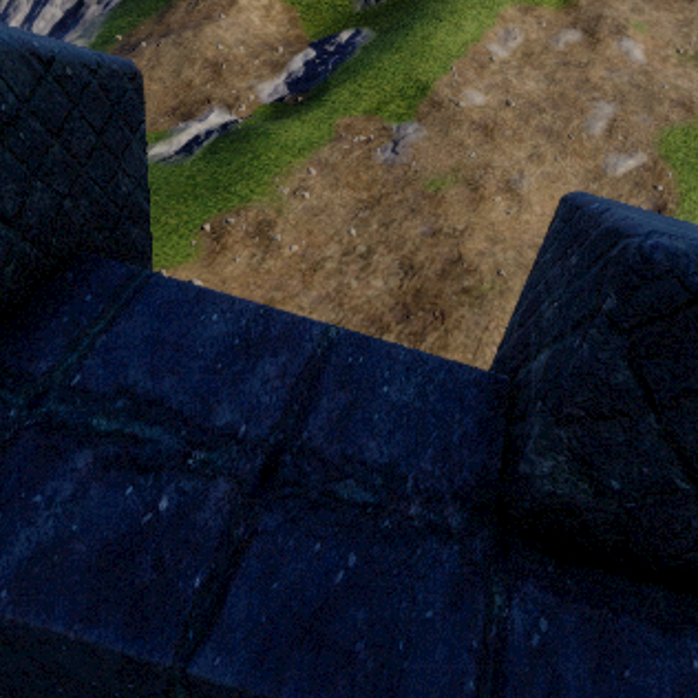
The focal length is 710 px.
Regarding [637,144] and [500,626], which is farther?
[637,144]

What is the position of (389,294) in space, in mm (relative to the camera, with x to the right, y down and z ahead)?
(1258, -1562, 20713)

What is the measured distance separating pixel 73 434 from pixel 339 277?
1942cm

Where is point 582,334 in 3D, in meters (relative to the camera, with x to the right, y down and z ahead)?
(0.55, -0.03, 1.62)

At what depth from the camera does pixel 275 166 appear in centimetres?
2409

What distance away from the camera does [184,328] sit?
242cm

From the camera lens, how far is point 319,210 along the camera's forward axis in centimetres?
2295

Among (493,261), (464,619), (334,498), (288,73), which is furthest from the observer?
(288,73)

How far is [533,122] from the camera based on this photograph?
2588 centimetres

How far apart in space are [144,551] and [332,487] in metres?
0.53

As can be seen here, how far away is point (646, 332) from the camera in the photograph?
1468 mm

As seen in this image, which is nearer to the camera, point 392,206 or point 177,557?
point 177,557

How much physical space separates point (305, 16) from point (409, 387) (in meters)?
33.6

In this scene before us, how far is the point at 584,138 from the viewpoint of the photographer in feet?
84.2

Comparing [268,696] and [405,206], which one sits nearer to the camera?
[268,696]

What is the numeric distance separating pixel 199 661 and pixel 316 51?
31.4 m

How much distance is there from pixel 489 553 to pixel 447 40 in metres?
29.5

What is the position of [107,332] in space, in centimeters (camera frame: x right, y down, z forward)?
(-77, -5, 234)

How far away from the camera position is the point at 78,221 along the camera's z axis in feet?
8.43

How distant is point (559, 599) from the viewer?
6.10 ft

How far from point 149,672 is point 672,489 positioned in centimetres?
134

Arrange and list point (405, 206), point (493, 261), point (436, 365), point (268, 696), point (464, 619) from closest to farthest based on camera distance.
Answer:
point (268, 696)
point (464, 619)
point (436, 365)
point (493, 261)
point (405, 206)

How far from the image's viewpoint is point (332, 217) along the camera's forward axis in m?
22.8
